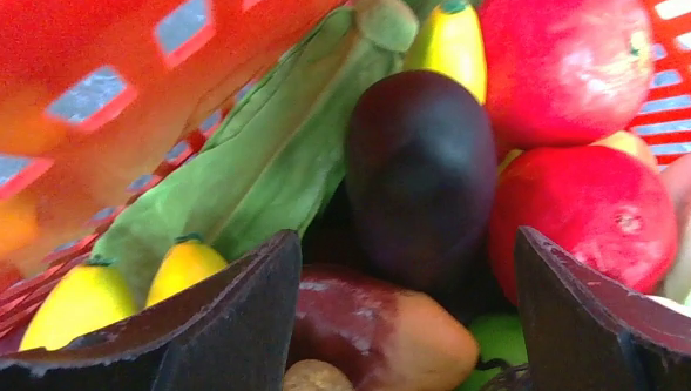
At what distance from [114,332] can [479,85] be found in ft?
0.474

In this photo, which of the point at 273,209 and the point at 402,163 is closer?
the point at 402,163

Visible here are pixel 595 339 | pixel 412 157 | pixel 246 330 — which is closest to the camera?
pixel 595 339

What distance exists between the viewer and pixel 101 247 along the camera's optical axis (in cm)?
19.0

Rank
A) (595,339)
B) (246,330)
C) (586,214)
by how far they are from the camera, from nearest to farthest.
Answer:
(595,339), (246,330), (586,214)

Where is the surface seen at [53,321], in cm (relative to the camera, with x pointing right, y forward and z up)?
(-7.9, 15.1, -3.4)

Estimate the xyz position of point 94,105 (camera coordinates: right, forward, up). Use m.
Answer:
(-0.036, 0.078, 0.013)

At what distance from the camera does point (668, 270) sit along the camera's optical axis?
171 millimetres

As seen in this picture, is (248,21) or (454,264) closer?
(248,21)

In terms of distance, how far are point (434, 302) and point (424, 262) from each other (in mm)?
24

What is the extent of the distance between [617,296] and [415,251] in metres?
0.078

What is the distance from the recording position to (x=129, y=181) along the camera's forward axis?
0.150 m

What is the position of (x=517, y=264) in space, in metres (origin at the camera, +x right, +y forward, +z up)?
(0.048, 0.136, -0.019)

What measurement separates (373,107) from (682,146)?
0.185m

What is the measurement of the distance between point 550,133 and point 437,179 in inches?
2.75

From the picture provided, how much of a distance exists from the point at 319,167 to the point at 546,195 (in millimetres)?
80

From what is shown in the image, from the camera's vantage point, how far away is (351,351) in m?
0.174

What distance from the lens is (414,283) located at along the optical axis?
0.177 metres

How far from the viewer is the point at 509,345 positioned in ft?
0.621

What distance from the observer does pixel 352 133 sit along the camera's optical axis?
0.502 feet

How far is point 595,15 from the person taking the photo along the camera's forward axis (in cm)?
17.0

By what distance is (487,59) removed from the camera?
0.188 m

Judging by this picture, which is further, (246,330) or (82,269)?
(82,269)
